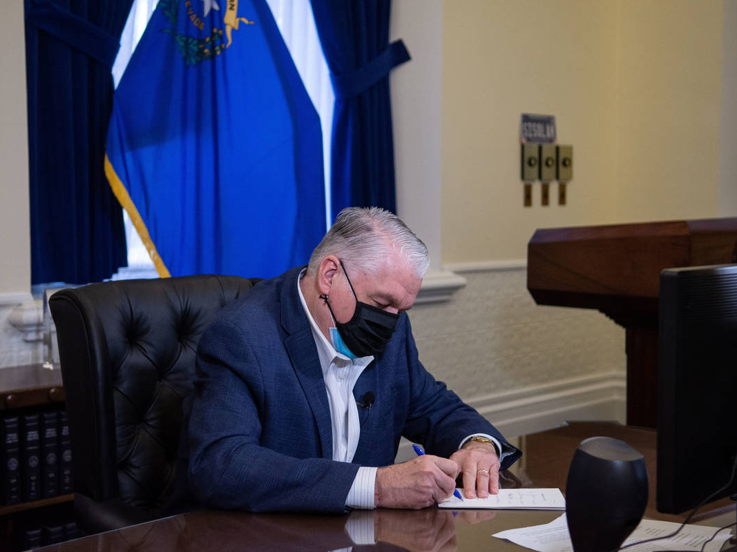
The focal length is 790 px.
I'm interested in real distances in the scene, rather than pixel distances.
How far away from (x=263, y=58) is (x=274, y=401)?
2290 millimetres

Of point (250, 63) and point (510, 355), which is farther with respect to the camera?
point (510, 355)

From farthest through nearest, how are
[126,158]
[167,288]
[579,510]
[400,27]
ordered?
[400,27]
[126,158]
[167,288]
[579,510]

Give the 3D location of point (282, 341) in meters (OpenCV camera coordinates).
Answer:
(-0.18, 0.14, 1.63)

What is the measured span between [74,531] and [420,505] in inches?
67.5

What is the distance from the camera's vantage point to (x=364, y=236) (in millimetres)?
1671

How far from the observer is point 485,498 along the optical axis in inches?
55.9

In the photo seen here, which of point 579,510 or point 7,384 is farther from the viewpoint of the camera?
point 7,384

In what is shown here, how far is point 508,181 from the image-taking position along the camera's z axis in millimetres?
4321

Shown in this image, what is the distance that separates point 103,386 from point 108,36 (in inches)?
69.2

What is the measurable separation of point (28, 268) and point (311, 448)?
171 cm

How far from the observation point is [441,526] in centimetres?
127

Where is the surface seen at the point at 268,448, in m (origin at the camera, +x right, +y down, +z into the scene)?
(-0.19, 0.34, 1.53)

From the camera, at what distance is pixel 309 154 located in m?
3.61

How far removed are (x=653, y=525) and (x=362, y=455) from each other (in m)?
0.66

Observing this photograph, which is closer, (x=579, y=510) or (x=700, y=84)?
(x=579, y=510)

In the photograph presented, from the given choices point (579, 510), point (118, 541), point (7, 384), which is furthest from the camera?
point (7, 384)

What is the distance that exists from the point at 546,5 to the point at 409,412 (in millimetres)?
3261

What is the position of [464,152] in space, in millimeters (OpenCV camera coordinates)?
(505, -651, 4116)

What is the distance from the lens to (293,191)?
3593 millimetres

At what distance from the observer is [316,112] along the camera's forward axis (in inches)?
142

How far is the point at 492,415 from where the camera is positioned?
4308 mm

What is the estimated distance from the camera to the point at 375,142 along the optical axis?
3.78 meters
